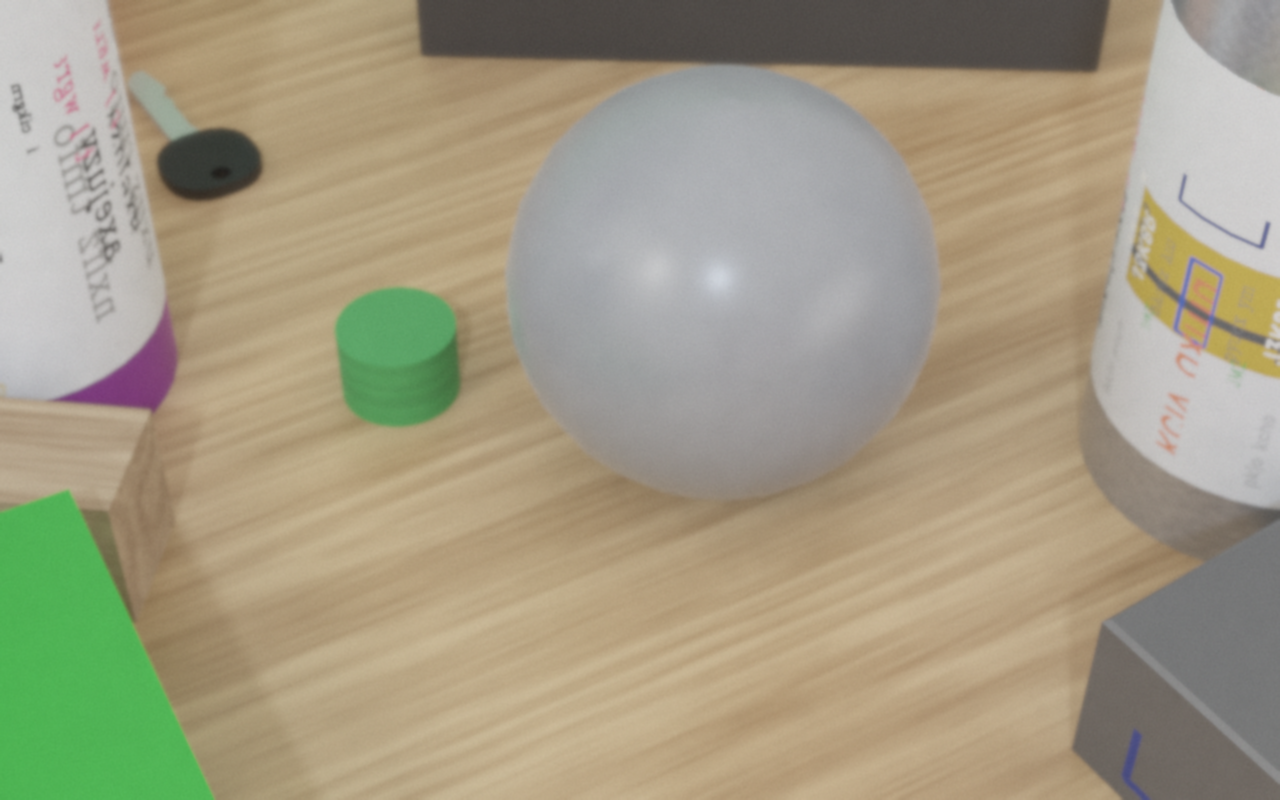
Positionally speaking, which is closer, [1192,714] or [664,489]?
[1192,714]

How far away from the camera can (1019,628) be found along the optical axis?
1.036 feet

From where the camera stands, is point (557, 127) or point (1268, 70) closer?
point (1268, 70)

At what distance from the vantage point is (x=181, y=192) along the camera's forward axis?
1.289ft

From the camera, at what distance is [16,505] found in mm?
301

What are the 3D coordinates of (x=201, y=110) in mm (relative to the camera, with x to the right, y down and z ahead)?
(-89, -59, 415)

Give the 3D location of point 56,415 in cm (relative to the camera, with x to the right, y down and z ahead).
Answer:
(-8.9, 0.2, 31.4)

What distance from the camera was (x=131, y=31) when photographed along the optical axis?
1.432ft

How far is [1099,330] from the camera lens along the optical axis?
331mm

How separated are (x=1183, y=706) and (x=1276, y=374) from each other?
0.182 ft

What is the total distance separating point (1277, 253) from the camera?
0.284 metres

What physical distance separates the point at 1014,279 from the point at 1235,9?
0.112m

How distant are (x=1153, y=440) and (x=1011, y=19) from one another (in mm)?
129

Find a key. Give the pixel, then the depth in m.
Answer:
[196,150], 0.401 m

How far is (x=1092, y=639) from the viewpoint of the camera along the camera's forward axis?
31.4cm

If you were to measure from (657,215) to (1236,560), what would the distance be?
3.71 inches

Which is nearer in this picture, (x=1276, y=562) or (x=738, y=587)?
(x=1276, y=562)

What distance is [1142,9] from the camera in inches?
17.47
